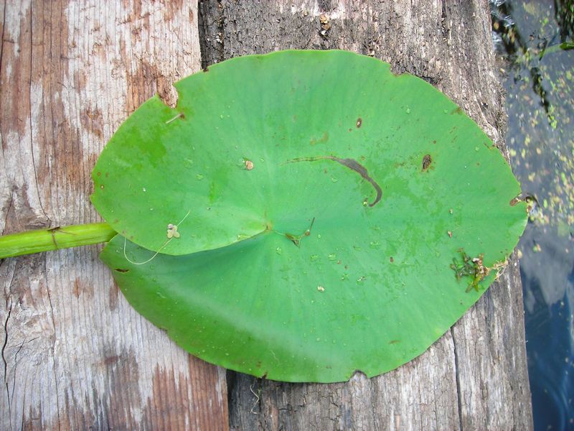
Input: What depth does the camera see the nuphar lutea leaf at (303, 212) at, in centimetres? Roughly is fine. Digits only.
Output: 34
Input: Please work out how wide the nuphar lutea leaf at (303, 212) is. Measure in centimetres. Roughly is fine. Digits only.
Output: 19
